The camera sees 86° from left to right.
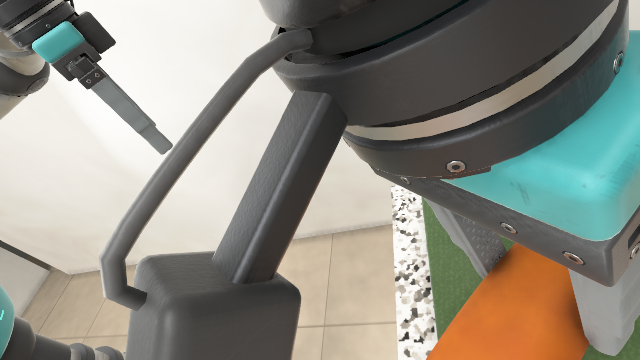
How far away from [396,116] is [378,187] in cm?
122.3

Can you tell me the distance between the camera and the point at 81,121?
45.91 inches

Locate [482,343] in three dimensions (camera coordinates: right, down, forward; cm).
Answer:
(7.2, 7.2, 15.2)

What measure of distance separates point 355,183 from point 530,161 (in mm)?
1199

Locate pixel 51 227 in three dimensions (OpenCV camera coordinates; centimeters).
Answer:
(-137.2, 24.3, 175.9)

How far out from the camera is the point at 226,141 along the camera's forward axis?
1165mm

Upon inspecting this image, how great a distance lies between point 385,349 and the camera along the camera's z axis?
3.674ft

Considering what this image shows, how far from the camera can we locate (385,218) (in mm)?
1400

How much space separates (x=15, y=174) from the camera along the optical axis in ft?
4.725

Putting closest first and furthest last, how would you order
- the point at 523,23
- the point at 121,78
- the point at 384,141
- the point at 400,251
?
the point at 523,23 < the point at 384,141 < the point at 400,251 < the point at 121,78

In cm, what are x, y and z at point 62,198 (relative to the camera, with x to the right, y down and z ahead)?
(-115.3, 8.3, 154.2)

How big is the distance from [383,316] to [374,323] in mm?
39

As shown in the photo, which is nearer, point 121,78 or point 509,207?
point 509,207

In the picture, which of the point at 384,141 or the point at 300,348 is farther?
the point at 300,348

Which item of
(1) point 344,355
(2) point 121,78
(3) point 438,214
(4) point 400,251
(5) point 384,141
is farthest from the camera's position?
(1) point 344,355

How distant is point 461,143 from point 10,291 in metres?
2.917

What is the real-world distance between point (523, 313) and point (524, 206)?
11.0 cm

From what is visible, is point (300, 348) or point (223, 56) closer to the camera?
point (223, 56)

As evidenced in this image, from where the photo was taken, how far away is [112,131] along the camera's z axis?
118.7cm

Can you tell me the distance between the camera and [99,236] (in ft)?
5.834

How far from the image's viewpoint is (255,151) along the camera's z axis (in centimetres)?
118.7

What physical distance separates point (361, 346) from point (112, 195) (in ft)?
3.903

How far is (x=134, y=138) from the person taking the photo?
1.201m
